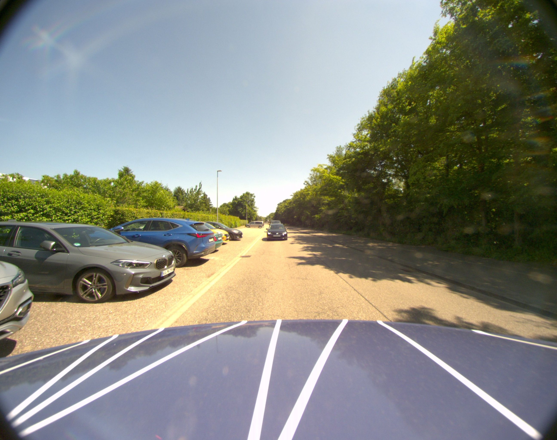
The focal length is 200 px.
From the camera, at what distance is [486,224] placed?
10.00m

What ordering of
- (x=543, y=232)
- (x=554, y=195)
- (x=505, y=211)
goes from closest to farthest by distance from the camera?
(x=554, y=195) < (x=543, y=232) < (x=505, y=211)

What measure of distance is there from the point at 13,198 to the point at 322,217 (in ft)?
117

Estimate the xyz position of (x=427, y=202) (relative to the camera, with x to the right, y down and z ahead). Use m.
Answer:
(10.81, -1.40, 14.31)

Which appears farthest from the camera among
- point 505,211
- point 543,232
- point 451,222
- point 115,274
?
point 451,222

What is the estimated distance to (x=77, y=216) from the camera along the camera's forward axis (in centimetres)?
829

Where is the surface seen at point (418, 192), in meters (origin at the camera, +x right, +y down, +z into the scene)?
(8.76, -1.85, 12.37)

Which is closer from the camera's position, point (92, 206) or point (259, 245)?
point (92, 206)

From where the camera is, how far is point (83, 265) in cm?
356

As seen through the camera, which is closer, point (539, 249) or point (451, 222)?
point (539, 249)

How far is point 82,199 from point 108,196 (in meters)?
5.49

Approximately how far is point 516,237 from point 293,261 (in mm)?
9644

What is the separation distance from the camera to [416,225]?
15174 mm

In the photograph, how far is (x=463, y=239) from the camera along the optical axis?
986 centimetres

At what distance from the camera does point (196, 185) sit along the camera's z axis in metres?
28.5

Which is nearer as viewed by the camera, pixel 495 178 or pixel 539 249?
pixel 495 178

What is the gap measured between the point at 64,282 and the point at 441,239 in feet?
55.0

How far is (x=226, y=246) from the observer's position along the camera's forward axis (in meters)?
13.1

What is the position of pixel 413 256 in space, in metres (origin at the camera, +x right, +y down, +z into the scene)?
(6.64, 1.69, 9.71)

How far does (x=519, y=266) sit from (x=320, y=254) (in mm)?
7430

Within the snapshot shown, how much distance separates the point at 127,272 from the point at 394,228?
19338 mm

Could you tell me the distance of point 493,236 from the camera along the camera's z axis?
9972mm

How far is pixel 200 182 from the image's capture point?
27133 mm
